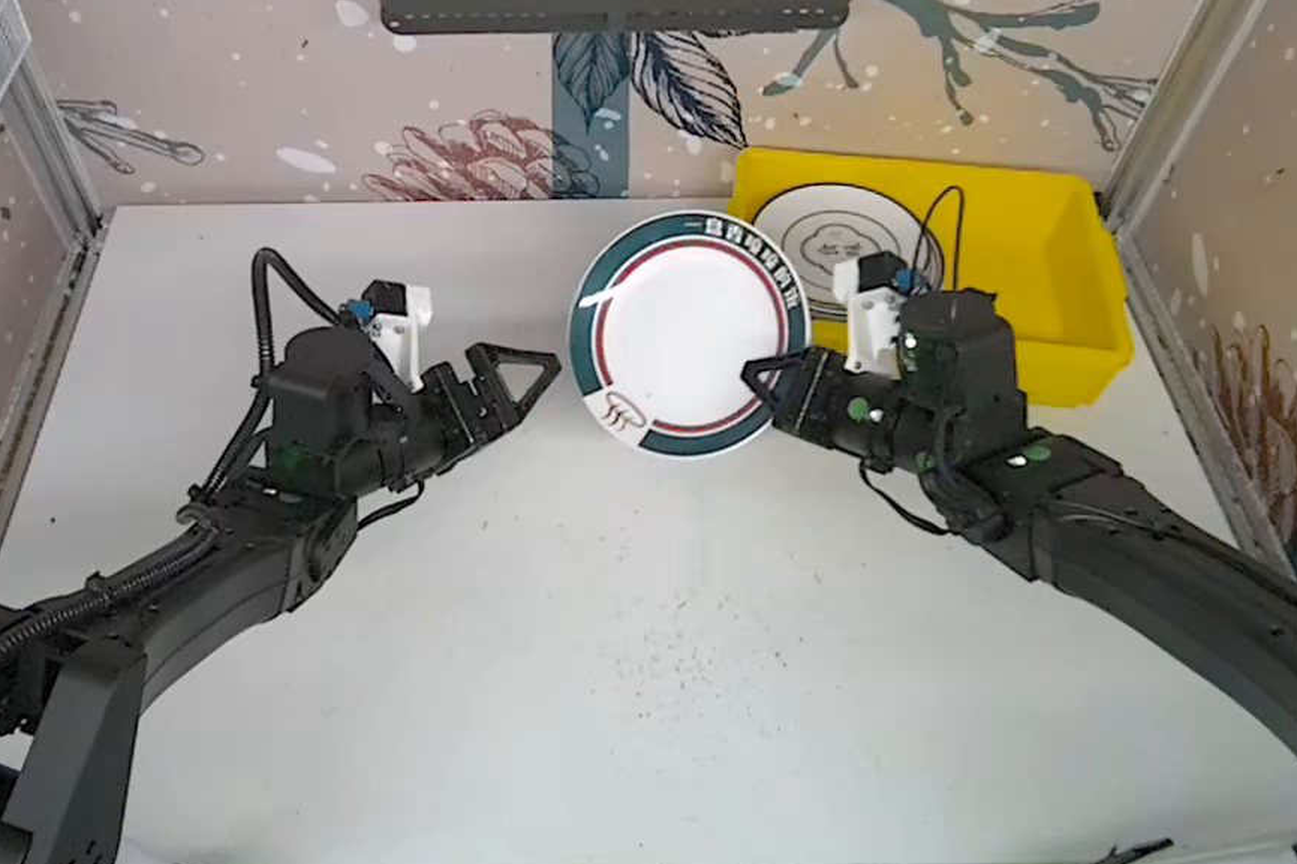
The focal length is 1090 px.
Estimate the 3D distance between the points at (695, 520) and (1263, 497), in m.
0.553
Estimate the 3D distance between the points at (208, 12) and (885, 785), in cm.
94.0
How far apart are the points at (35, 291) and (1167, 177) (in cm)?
127.2
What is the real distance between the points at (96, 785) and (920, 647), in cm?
68.6
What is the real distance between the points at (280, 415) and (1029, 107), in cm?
91.2
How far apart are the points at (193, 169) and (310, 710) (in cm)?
64.6
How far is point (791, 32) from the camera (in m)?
1.145
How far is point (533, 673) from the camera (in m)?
0.901
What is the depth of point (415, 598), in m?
0.940
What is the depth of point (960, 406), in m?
0.664
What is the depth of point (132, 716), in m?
0.474
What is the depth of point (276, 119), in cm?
119.7
